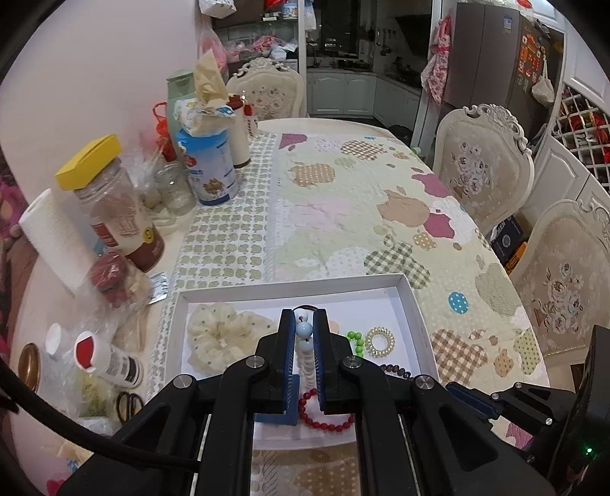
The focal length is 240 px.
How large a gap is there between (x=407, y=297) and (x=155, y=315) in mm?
397

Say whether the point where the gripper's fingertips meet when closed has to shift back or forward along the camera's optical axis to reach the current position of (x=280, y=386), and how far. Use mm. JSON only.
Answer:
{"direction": "back", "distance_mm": 59}

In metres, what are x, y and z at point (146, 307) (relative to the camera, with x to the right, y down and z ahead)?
(-0.267, 0.087, 0.324)

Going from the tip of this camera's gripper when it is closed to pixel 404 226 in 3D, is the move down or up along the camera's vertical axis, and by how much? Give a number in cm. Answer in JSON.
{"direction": "up", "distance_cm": 9.3}

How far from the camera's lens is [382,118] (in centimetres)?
259.3

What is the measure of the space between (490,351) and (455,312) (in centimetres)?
9.6

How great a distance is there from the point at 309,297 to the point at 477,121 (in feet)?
2.910

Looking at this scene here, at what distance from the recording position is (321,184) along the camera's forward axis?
513mm

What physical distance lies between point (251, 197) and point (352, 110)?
3.096 metres

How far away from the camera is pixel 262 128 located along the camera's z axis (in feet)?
2.481

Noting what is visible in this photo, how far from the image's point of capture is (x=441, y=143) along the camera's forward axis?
77.8 centimetres

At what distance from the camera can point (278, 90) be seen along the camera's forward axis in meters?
1.137

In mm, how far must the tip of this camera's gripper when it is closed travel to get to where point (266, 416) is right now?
169

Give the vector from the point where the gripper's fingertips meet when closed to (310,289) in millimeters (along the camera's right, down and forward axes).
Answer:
(7, 13, 199)

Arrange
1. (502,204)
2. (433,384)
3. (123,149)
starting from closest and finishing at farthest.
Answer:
(433,384) → (123,149) → (502,204)

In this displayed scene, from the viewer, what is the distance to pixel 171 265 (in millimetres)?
383

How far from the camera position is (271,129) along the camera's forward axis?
74.1 centimetres

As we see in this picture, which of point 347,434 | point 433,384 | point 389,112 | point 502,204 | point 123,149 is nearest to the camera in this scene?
point 433,384

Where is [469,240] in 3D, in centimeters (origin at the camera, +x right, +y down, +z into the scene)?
(34.8, -3.4, 40.7)

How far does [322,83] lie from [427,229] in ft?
9.866

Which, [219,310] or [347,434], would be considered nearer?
[347,434]

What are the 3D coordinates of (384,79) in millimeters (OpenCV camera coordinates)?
(1005, -2228, 2202)

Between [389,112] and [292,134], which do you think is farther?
[389,112]

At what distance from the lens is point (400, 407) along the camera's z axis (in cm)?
6.1

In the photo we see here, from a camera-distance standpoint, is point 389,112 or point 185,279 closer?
point 185,279

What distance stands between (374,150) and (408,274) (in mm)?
441

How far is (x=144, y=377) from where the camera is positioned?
254 millimetres
